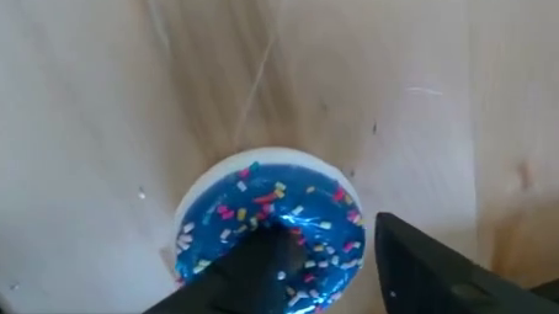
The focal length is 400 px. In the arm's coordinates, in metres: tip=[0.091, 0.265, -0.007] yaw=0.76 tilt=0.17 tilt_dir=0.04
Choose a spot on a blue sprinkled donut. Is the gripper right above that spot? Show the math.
Blue sprinkled donut: pixel (315, 209)
Spot straight below the gripper: (332, 208)
Offset right in the image ≈ -0.007 m
Offset up in the image ≈ 0.007 m
Image right, in the arm's axes = (cos(yaw), sin(yaw)) = (cos(0.76), sin(0.76)) = (0.725, 0.689)
Image up, in the arm's axes = (-sin(yaw), cos(yaw)) = (-0.689, 0.725)
Move = offset right × image right + offset up × image up = -0.007 × (0.725, 0.689) + 0.007 × (-0.689, 0.725) = (-0.010, 0.000) m
Goal = tip + move = (0.091, 0.265) + (-0.010, 0.000) = (0.081, 0.265) m
Length of the move = √((-0.010)² + 0.000²) = 0.010 m
Lined up (within 0.02 m)? 0.010 < 0.02, so yes
